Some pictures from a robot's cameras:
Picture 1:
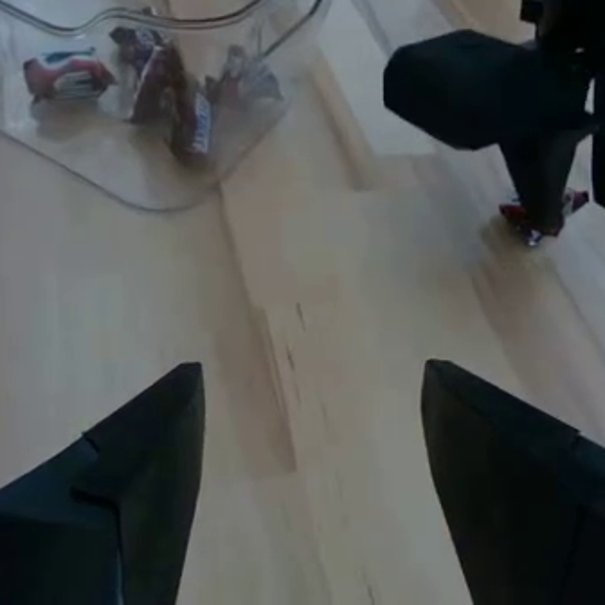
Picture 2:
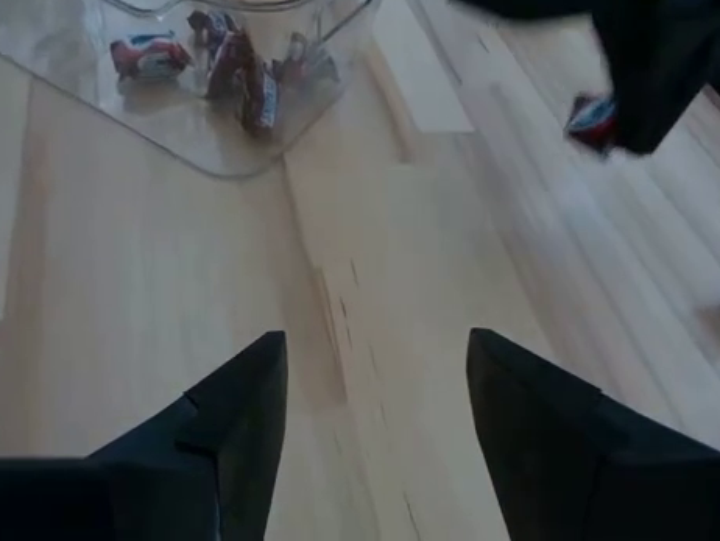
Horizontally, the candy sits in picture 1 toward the left.
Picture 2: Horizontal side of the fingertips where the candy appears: left
